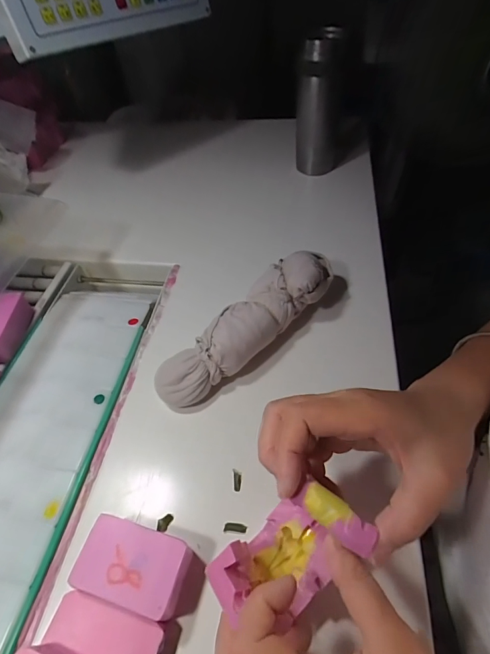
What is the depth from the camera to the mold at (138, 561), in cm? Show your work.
Edge pixels: (83, 545), (184, 585)
True size across the view ≈ 7.4 cm
Size in pixels = √((184 - 83)² + (585 - 545)²) = 109 px
Focal length ≈ 370 px
Distance = focal length × true size / size in pixels = 370 × 7.4 / 109 = 25.1 cm
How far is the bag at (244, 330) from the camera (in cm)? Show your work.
Edge pixels: (163, 400), (324, 256)
True size across the view ≈ 21.1 cm
Size in pixels = √((324 - 163)² + (400 - 256)²) = 216 px
Distance = focal length × true size / size in pixels = 370 × 21.1 / 216 = 36.1 cm
